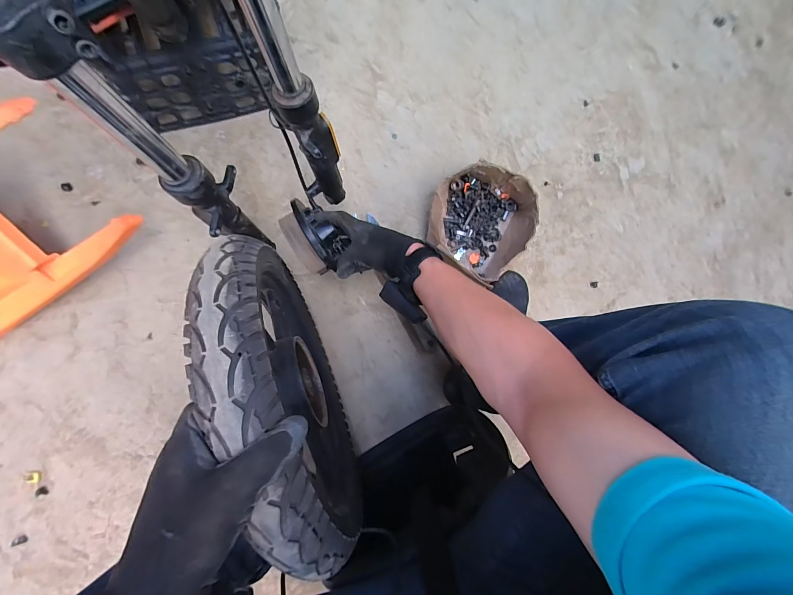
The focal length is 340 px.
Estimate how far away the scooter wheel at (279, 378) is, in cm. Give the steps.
Edge pixels: (216, 241), (329, 579)
Physical size ≈ 42.7 cm
Size in pixels = √((329 − 216)² + (579 − 241)²) = 356 px
Depth = focal length × physical size ÷ size in pixels = 340 × 42.7 ÷ 356 = 40.8 cm
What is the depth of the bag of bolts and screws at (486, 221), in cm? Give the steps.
Edge pixels: (522, 176), (455, 266)
Physical size ≈ 20.9 cm
Size in pixels = √((522 − 455)² + (266 − 176)²) = 112 px
Depth = focal length × physical size ÷ size in pixels = 340 × 20.9 ÷ 112 = 63.4 cm
